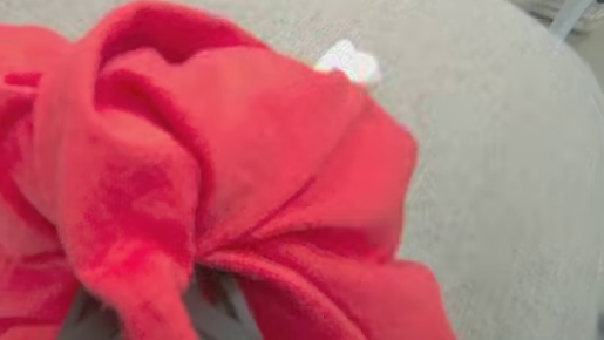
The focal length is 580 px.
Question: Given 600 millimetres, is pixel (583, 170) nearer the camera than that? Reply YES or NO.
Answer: YES

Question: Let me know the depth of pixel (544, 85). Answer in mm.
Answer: Depth: 438 millimetres.

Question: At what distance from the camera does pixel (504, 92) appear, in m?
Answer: It's about 0.415 metres away.

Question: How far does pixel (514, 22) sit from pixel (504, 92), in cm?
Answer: Estimated: 9.0 centimetres.

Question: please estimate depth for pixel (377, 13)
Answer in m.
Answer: About 0.412 metres from the camera.

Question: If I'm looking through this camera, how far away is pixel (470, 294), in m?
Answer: About 0.284 metres.

